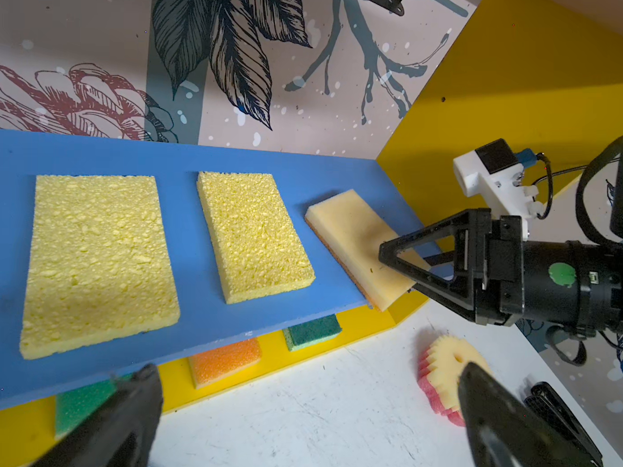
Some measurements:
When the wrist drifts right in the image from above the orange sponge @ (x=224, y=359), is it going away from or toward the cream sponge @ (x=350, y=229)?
toward
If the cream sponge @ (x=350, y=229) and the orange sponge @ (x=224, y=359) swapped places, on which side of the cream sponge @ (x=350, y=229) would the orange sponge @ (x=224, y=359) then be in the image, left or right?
right
